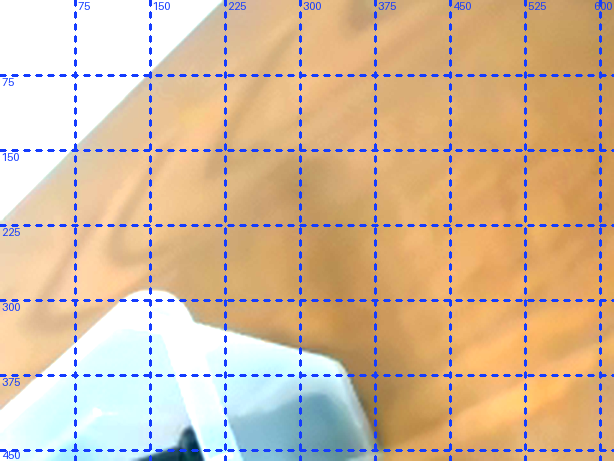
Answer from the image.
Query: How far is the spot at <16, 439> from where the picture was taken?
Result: ~44.1 centimeters
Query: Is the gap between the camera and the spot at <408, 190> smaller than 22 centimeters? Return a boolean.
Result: False
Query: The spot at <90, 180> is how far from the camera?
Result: ~64.3 centimeters
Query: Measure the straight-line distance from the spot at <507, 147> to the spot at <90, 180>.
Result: ~34.2 centimeters
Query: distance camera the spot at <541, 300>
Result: ~39.9 centimeters
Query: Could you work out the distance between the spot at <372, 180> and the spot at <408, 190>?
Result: ~2.6 centimeters
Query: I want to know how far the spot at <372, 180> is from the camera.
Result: ~47.8 centimeters
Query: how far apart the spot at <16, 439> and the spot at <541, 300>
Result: ~27.3 centimeters
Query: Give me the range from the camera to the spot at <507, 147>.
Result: ~42.5 centimeters
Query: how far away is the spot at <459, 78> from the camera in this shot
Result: ~45.1 centimeters
